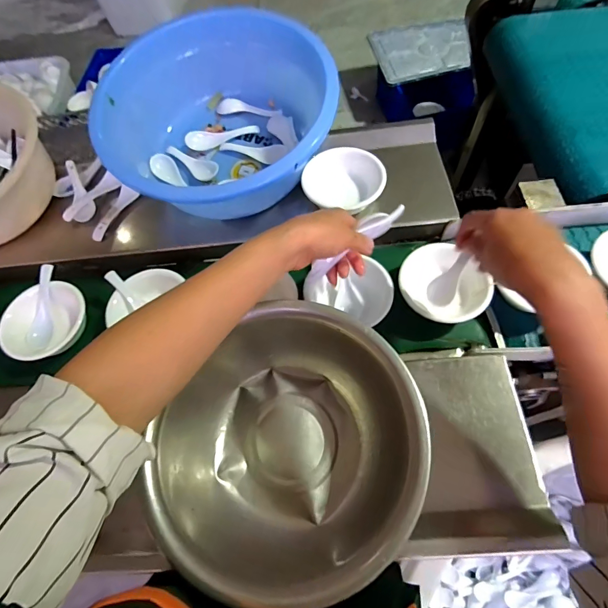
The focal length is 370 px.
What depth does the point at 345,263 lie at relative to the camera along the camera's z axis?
17.11 inches

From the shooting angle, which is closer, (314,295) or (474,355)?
(474,355)

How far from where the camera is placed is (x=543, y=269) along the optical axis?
29.1 cm

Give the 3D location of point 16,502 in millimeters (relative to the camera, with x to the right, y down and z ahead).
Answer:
(-148, 102, 189)

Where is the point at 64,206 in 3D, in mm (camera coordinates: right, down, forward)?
(-381, -154, 586)

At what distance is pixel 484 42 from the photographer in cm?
83.3

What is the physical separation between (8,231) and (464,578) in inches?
46.32

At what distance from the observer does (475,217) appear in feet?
1.205

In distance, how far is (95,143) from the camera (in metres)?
0.477

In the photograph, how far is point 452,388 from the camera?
426 mm

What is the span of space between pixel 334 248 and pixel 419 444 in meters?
0.193

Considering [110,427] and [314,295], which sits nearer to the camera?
[110,427]

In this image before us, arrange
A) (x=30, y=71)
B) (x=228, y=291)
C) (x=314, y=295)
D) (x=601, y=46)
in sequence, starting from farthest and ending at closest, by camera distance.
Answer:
(x=30, y=71) > (x=601, y=46) > (x=314, y=295) > (x=228, y=291)

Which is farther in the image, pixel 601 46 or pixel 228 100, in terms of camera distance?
pixel 601 46

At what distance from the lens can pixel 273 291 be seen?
1.578ft

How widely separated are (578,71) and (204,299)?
0.827 meters

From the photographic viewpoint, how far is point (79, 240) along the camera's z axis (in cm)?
58.3

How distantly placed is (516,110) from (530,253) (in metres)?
0.603

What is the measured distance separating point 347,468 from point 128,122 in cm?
56.9

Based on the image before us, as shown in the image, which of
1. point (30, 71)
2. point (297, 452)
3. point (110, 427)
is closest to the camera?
point (110, 427)

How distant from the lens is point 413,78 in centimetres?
165.2

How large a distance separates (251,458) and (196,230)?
358 millimetres

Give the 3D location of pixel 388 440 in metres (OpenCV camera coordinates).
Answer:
(0.080, 0.130, 0.352)
